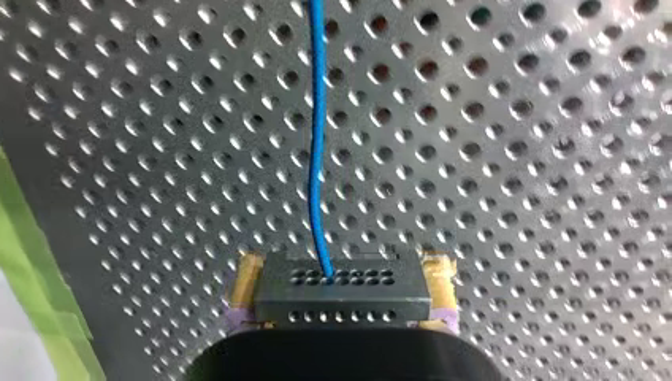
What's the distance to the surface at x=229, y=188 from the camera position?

~0.250 metres

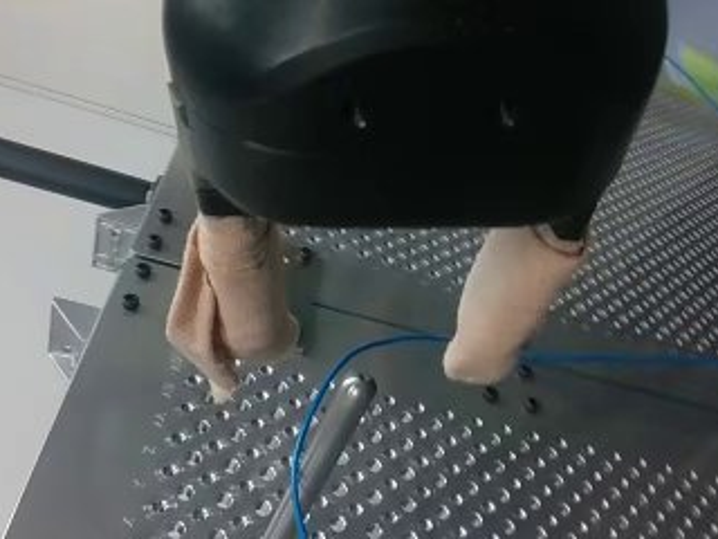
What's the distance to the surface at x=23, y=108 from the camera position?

~1.635 metres

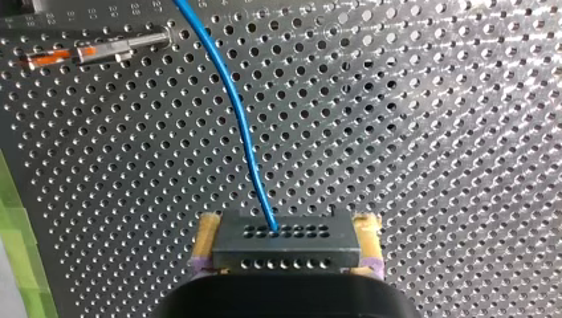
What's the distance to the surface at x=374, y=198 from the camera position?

~0.402 metres

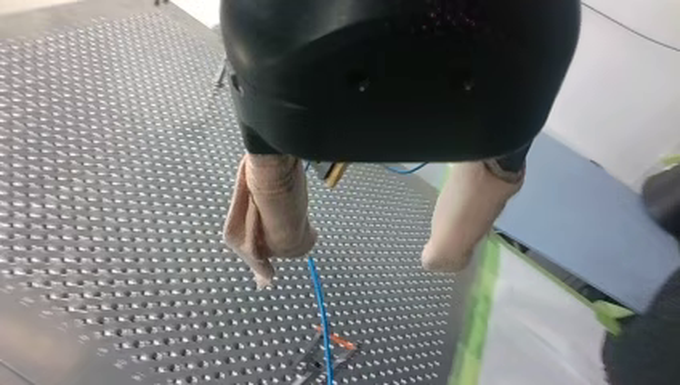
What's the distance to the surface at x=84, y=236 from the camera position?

~0.515 metres

